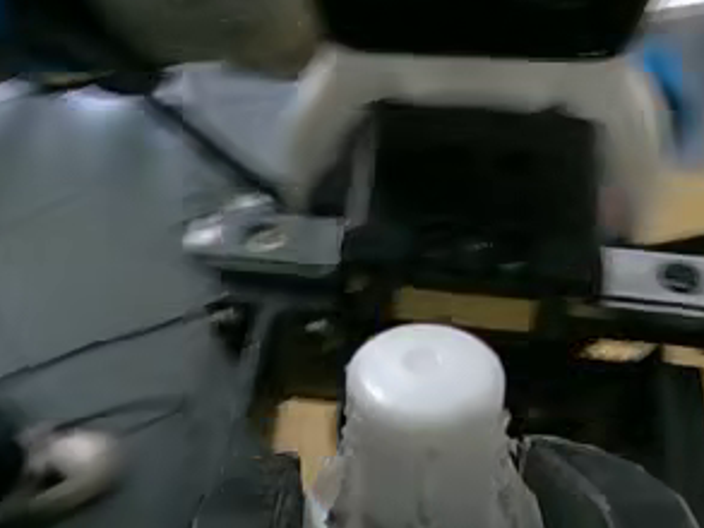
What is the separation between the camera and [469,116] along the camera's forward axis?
15.5cm

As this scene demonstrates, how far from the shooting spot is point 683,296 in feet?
0.454

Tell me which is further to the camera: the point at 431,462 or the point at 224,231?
the point at 224,231

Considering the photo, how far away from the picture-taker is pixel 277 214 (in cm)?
15.1

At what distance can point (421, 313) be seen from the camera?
0.143 m

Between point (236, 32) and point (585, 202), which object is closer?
point (585, 202)

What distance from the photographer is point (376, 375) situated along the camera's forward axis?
8.0cm

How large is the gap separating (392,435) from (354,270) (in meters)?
0.066

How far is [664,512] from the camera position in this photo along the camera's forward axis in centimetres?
7.6

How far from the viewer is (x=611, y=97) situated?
0.154 m

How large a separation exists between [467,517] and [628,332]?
0.070 m

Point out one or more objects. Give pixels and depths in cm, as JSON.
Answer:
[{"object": "white cap", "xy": [419, 502], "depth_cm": 7.8}]

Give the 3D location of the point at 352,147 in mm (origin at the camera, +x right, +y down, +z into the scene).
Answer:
(0, -19, 164)

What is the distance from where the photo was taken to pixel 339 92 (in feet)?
0.530

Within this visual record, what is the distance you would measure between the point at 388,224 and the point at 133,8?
137mm

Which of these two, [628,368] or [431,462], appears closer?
[431,462]

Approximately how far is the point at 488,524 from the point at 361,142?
8.8cm

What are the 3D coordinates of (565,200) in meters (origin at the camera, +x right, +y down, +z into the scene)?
(0.032, -0.009, 0.144)
